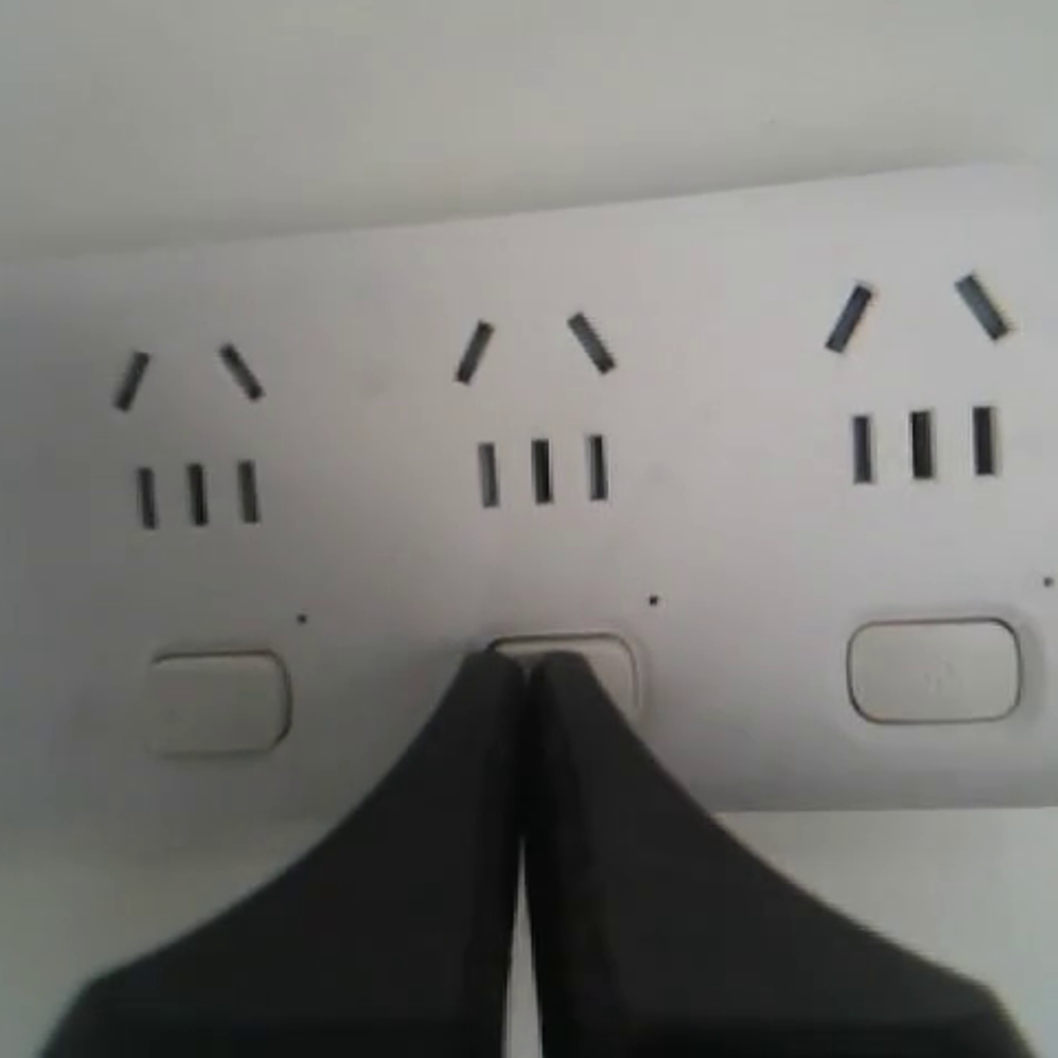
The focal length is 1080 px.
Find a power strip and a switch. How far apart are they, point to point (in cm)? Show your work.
Power strip: pixel (849, 450), depth ≈ 11.9 cm
Switch: pixel (913, 671), depth ≈ 12.0 cm
Offset in the image plane ≈ 2.5 cm
Depth offset = 12.0 - 11.9 = 0.1 cm
Total distance = √(offset in the image plane² + depth offset²) = √(2.5² + 0.1²) = 2.5 cm
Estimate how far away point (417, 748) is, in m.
0.094
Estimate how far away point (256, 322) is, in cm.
12.9
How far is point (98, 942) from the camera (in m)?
0.164
